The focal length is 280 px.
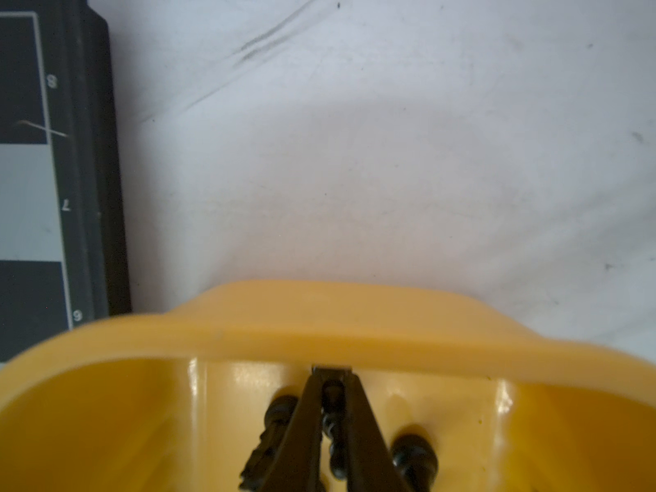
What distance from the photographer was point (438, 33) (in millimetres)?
93

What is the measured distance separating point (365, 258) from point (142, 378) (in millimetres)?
89

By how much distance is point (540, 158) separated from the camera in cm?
9.9

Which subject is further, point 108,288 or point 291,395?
point 291,395

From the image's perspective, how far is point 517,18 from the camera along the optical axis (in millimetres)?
91

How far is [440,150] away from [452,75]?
0.024 metres

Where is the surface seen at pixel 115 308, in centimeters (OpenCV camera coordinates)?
(-7.6, 2.1, 10.0)

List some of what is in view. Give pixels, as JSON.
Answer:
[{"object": "yellow tray", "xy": [331, 336]}]

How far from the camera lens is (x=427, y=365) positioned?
0.044m

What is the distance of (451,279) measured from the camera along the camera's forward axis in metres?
0.109

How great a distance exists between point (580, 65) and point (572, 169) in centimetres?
3.4

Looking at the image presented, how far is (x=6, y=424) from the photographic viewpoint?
0.181 ft

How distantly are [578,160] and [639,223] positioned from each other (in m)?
0.033

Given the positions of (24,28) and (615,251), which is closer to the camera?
(24,28)

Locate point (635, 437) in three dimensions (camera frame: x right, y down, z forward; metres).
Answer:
(0.072, 0.042, 0.066)

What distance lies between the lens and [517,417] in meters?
0.110

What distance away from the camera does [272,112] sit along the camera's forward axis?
101 millimetres
